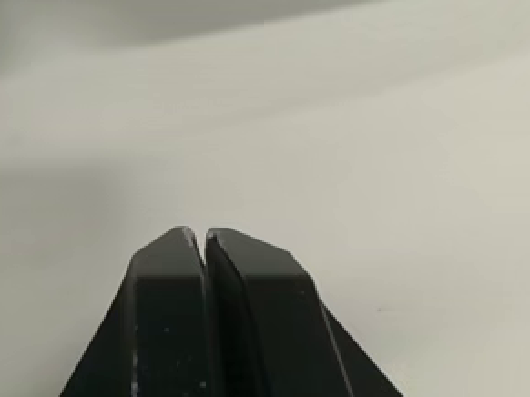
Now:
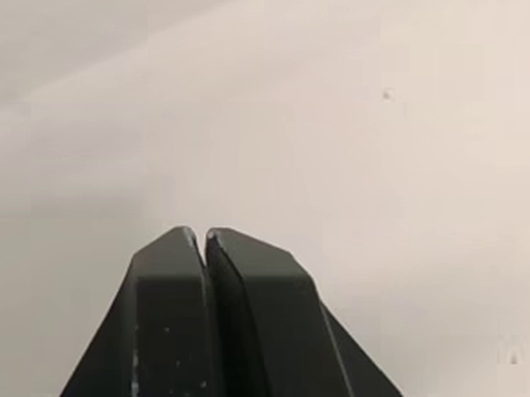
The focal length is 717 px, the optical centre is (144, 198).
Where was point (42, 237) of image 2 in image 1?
hidden
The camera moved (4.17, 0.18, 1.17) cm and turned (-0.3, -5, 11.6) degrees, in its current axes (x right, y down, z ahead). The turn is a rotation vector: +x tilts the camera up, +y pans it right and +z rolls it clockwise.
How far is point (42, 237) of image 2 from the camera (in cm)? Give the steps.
Same point in image 1: hidden, so can't triangulate
Estimated depth: about 12.3 cm
